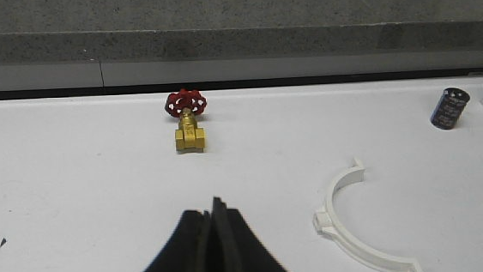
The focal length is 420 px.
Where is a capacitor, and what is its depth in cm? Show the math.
Location: (455, 99)
Opposite edges: (440, 128), (459, 89)
Span in pixels = √((459 − 440)² + (128 − 89)²) = 43 px
Real span ≈ 5.3 cm
Depth = focal length × real span ÷ span in pixels = 420 × 5.3 ÷ 43 = 51.8 cm
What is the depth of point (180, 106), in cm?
52.1
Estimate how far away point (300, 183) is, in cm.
46.6
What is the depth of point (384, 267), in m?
0.385
